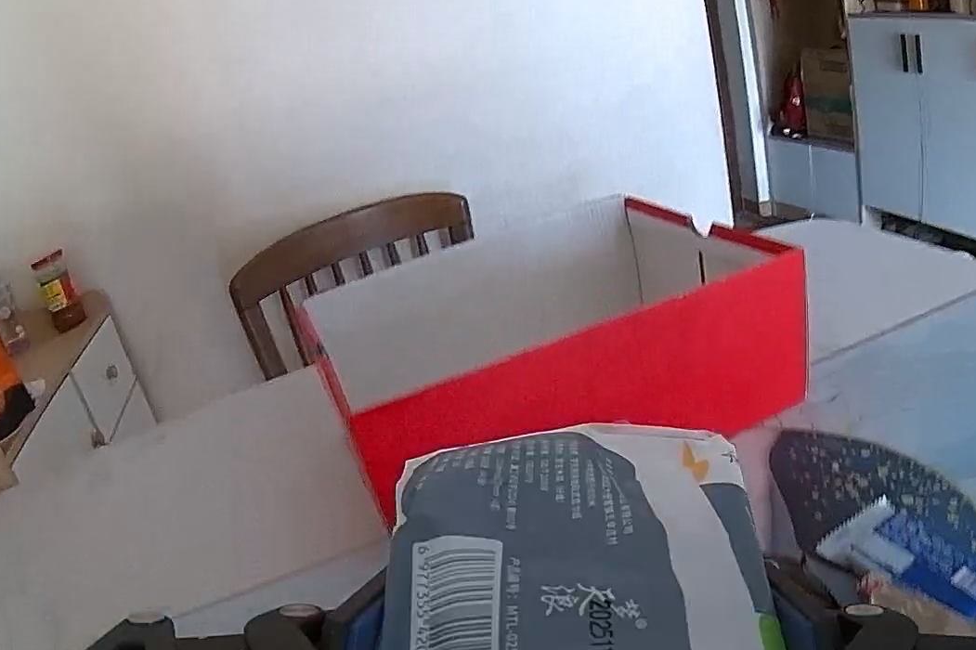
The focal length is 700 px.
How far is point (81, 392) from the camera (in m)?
0.813
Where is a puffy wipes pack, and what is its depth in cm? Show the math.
Pixel: (579, 608)
Endpoints: (386, 605), (772, 603)
Size in pixels = √((772 - 386)² + (605 - 603)²) = 386 px
Real size ≈ 7.0 cm
Distance = focal length × real size / size in pixels = 700 × 7.0 / 386 = 12.7 cm
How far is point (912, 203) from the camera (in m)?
2.401
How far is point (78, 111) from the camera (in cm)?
88.8
